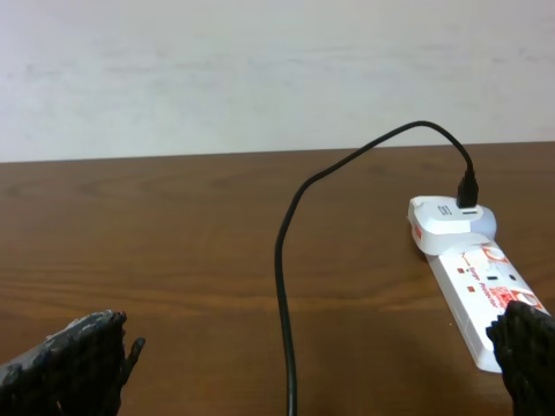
Query: The socket at pixel x=472, y=283 — depth, in centimetres? Return JSON.
Result: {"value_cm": 29.8}
Query: Can you tell me whether point x=406, y=258 or point x=20, y=56 is closer to the camera? Return JSON.
Result: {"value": "point x=406, y=258"}
Query: Give the depth of point x=228, y=392 relative to the camera. [centimetres] Return JSON.
Result: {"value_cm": 26.4}
Query: Can you tell how far point x=171, y=140 is from the camera, in centimetres? Return JSON.
Result: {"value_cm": 62.7}
